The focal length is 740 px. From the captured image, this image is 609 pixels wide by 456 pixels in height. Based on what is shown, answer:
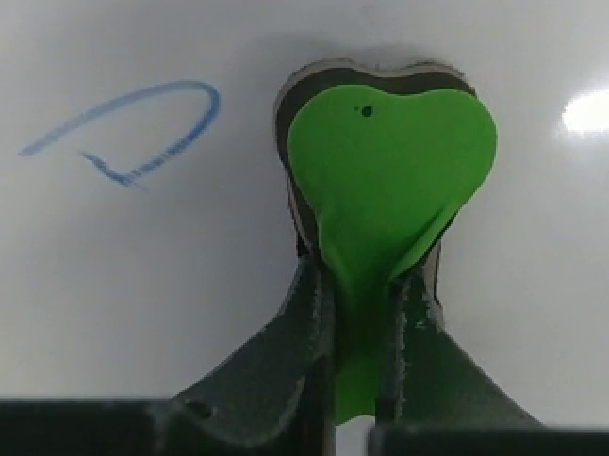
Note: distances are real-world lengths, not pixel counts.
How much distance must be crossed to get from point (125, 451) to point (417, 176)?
9.6 cm

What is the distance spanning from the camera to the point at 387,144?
123mm

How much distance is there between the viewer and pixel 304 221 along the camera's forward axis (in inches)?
5.20

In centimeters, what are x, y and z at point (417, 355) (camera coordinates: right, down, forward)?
(1.4, 1.6, 9.3)

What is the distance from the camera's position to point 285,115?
127 mm

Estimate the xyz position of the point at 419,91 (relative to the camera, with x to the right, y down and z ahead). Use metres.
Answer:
(0.019, -0.023, 0.123)

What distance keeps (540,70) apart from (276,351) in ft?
0.267

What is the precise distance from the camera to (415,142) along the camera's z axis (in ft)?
0.405

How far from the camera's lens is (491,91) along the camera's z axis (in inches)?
5.63

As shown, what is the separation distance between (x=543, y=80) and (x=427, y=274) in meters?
0.046

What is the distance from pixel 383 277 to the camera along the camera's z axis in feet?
0.420

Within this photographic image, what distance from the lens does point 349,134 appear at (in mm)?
123

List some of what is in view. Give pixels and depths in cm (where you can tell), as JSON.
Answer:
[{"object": "blue looped pen stroke", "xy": [149, 93]}, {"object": "eraser", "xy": [387, 164], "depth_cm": 12.5}]

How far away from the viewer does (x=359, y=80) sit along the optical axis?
0.124 meters
